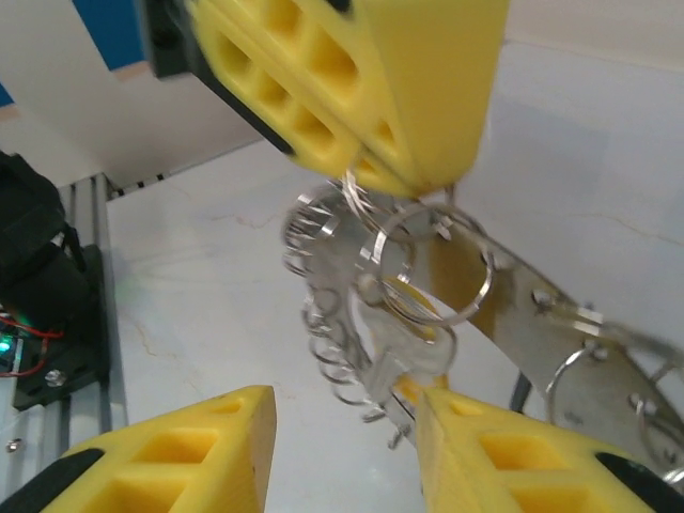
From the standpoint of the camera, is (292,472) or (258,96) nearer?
(258,96)

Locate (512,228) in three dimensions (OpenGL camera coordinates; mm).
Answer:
(152, 25, -368)

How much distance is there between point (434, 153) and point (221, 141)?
671mm

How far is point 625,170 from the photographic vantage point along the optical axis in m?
0.400

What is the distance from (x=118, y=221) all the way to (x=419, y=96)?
527 millimetres

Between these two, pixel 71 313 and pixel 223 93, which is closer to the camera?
pixel 223 93

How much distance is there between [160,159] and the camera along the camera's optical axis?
0.661 meters

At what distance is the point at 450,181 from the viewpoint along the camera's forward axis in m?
0.084

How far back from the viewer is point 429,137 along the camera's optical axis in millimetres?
76

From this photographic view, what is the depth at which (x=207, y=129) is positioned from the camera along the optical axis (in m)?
0.670

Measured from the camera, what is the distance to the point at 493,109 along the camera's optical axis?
0.547 metres

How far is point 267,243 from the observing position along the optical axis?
0.421 metres

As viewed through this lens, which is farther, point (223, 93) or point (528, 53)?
point (528, 53)

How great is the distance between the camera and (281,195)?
1.590 ft

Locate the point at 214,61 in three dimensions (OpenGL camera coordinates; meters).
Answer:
(-0.028, 0.044, -0.095)

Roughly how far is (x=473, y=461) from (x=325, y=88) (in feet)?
0.221

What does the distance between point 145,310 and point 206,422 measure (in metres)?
0.344

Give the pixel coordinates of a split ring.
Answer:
[428,274]

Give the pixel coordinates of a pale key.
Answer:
[412,358]
